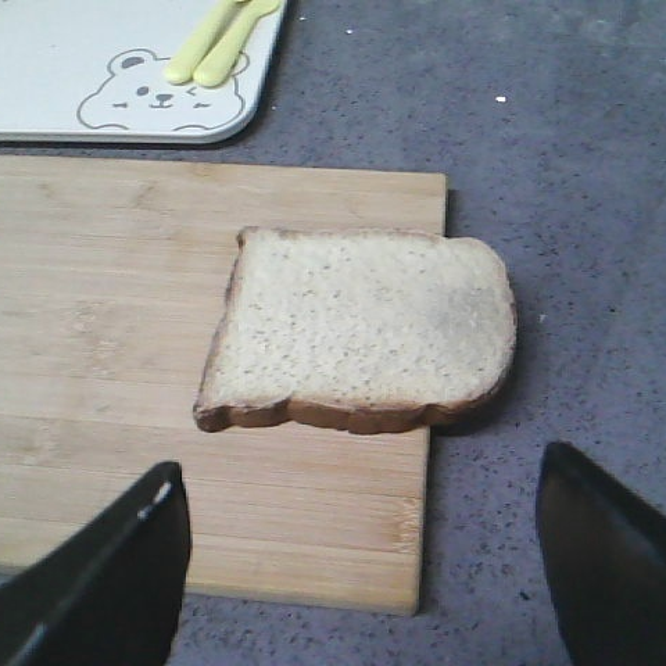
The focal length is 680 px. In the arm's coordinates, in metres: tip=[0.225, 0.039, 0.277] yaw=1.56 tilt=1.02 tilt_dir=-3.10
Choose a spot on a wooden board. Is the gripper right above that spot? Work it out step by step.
Wooden board: pixel (71, 301)
Where the gripper would land: below the picture
Error right in the picture ≈ -0.164 m
Error up in the picture ≈ 0.178 m
Picture right, in the arm's axes = (cos(yaw), sin(yaw)) = (cos(1.56), sin(1.56)) = (0.011, 1.000)
Picture up, in the arm's axes = (-sin(yaw), cos(yaw)) = (-1.000, 0.011)
Move = error right · picture right + error up · picture up = -0.164 · (0.011, 1.000) + 0.178 · (-1.000, 0.011) = (-0.180, -0.162) m
Target = tip + move = (0.225, 0.039) + (-0.180, -0.162) = (0.045, -0.123) m
Length of the move = √((-0.180)² + (-0.162)²) = 0.242 m
Lined up (within 0.02 m)? 0.242 ≥ 0.02, so no
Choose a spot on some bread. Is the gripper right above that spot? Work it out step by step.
Bread: pixel (366, 332)
Where the gripper would land: below the picture
Error right in the picture ≈ -0.011 m
Error up in the picture ≈ 0.140 m
Picture right, in the arm's axes = (cos(yaw), sin(yaw)) = (cos(1.56), sin(1.56)) = (0.011, 1.000)
Picture up, in the arm's axes = (-sin(yaw), cos(yaw)) = (-1.000, 0.011)
Move = error right · picture right + error up · picture up = -0.011 · (0.011, 1.000) + 0.140 · (-1.000, 0.011) = (-0.140, -0.009) m
Target = tip + move = (0.225, 0.039) + (-0.140, -0.009) = (0.085, 0.030) m
Length of the move = √((-0.140)² + (-0.009)²) = 0.140 m
Lined up (within 0.02 m)? 0.140 ≥ 0.02, so no
